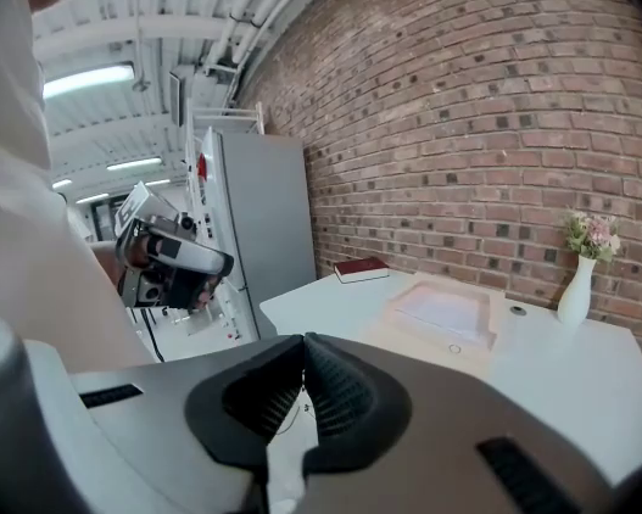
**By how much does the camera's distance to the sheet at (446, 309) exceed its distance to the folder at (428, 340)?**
10.2 cm

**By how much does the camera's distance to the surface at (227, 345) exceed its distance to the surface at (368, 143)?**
64.5 cm

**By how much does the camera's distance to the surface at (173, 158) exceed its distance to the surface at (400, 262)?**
238.9 cm

